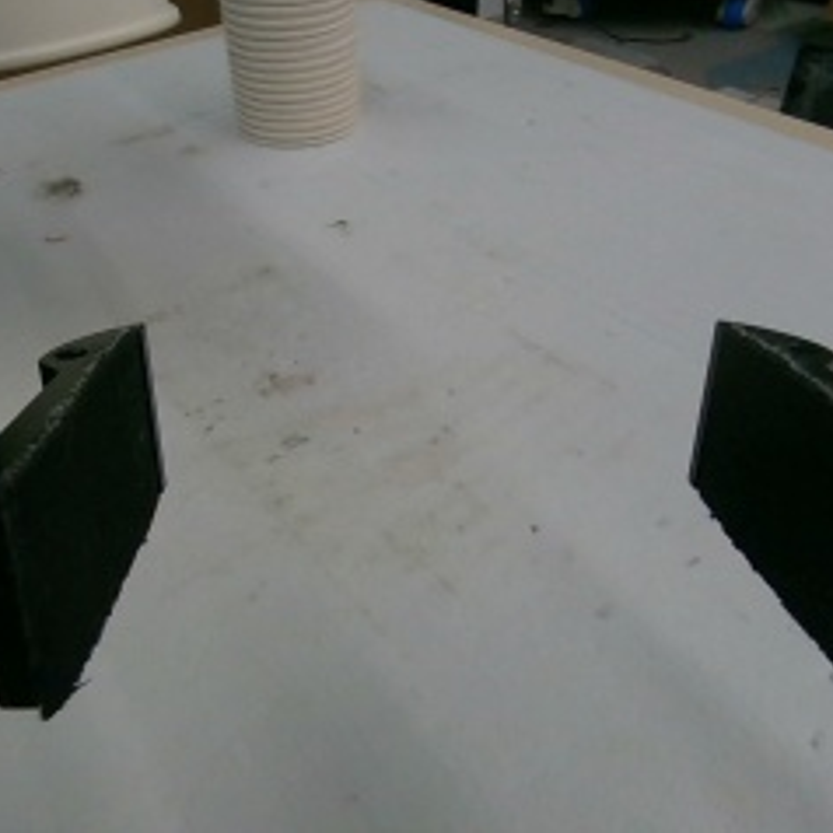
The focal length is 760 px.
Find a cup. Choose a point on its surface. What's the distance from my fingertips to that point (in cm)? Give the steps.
Where the fingertips would meet: at (427, 456), depth ≈ 11.2 cm
Cup: at (288, 29), depth ≈ 38.5 cm
Ahead = object depth − fingertip depth = 38.5 − 11.2 = 27.3 cm
Right of the fingertips ≈ -4.8 cm
Down from the fingertips ≈ -20.0 cm
Straight-line distance = √(ahead² + right² + down²) = √(27.3² + (-4.8)² + (-20.0)²) = 34.2 cm
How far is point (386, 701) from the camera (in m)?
0.19
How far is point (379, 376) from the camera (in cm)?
27.8
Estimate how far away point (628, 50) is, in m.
2.47
